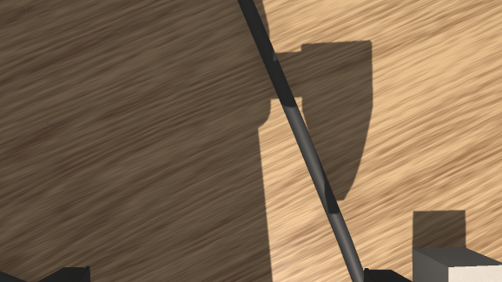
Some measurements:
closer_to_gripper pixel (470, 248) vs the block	The block
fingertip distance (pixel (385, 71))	110 mm
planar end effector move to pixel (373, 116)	64 mm to the right; 50 mm up
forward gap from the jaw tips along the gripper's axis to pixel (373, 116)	46 mm
